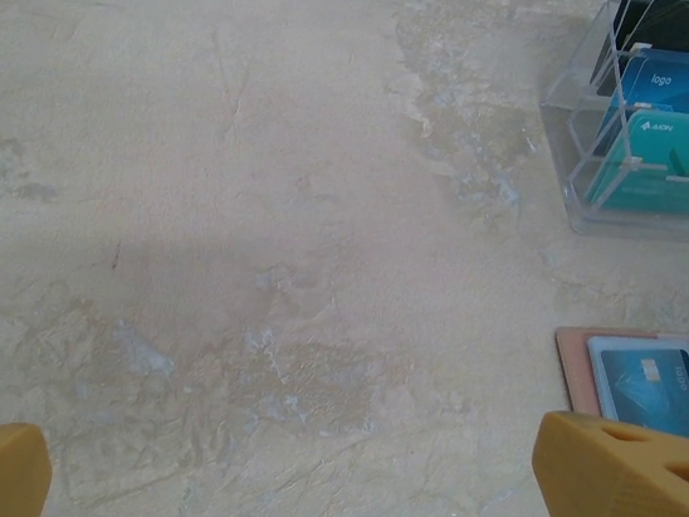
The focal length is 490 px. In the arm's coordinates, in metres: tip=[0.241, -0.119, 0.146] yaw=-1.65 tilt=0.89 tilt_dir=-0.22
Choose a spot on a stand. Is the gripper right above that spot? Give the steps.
Stand: pixel (580, 206)
Where the gripper would land: (230, 462)
Error right in the picture ≈ 0.198 m
Error up in the picture ≈ 0.143 m
Picture right, in the arm's axes = (cos(yaw), sin(yaw)) = (cos(-1.65), sin(-1.65)) = (-0.079, -0.997)
Picture up, in the arm's axes = (-sin(yaw), cos(yaw)) = (0.997, -0.079)
Move = error right × picture right + error up × picture up = 0.198 × (-0.079, -0.997) + 0.143 × (0.997, -0.079) = (0.127, -0.209) m
Target = tip + move = (0.241, -0.119) + (0.127, -0.209) = (0.368, -0.328) m
Distance to move = √(0.127² + (-0.209)²) = 0.245 m
Lined up (within 0.02 m)? 0.245 ≥ 0.02, so no
